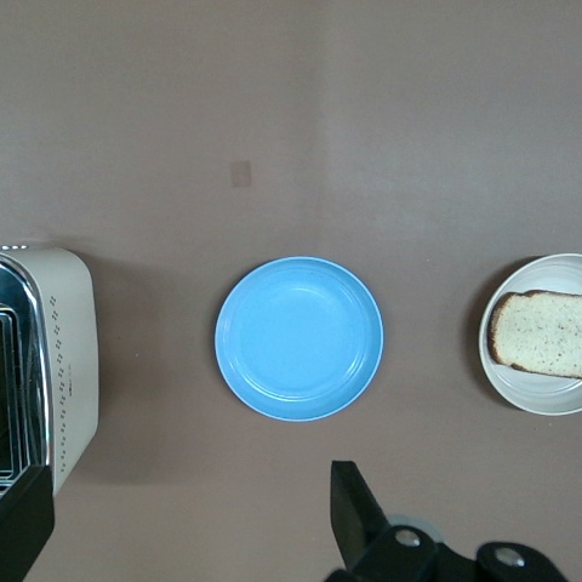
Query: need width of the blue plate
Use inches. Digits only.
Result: 8
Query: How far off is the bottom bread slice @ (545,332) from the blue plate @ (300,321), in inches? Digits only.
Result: 12
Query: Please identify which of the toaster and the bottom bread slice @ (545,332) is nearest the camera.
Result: toaster
